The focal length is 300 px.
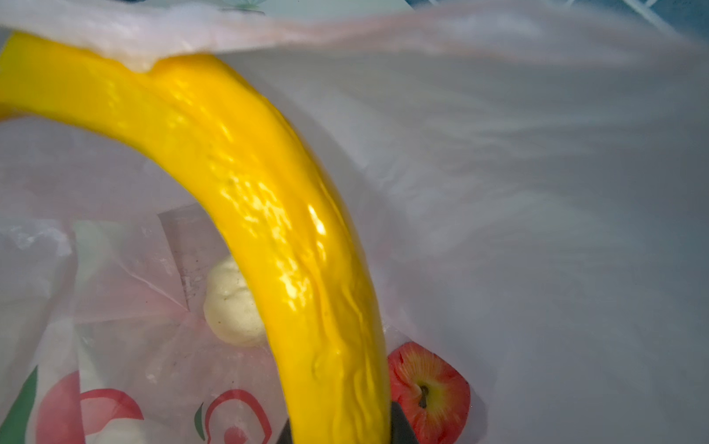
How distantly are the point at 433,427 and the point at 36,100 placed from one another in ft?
0.743

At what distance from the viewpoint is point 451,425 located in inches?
7.51

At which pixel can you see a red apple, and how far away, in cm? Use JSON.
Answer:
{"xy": [428, 397], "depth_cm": 19.4}

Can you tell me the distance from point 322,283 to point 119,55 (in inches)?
2.17

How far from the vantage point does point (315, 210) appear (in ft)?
0.203

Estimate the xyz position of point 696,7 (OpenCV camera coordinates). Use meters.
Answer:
(0.304, -0.178, 0.296)

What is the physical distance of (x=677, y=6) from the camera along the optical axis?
304mm

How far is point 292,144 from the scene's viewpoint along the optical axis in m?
0.062

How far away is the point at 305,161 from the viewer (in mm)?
63

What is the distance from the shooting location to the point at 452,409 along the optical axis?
0.638 ft

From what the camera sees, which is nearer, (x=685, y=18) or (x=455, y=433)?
(x=455, y=433)

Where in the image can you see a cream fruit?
[232,311]

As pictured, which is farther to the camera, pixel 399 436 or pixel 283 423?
pixel 283 423

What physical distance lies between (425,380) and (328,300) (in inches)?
6.74

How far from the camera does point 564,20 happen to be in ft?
1.168

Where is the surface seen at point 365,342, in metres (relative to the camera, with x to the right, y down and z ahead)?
(0.002, 0.026, 0.066)

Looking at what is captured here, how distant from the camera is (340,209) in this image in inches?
2.63

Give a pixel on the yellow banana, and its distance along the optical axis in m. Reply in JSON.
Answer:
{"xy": [279, 227], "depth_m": 0.059}

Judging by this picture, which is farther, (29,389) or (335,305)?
(29,389)

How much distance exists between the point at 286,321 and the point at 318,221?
0.069 ft
